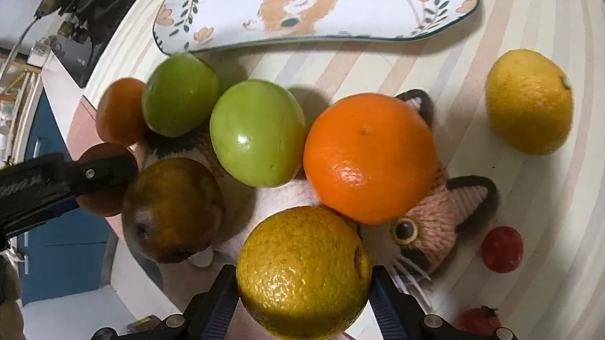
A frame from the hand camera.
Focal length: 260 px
> Tell me how wide the yellow-green citrus at column 303, row 273 is. (Unit: inches)
Probably around 2.2 inches.
> Which sits closer to the camera, the oval deer plate at column 388, row 19 or the orange at column 369, row 157, in this frame?
The orange.
> I need to know which is nearer the camera, the knitted cat mat at column 439, row 220 or the yellow-green citrus at column 303, row 273.
Should be the yellow-green citrus.
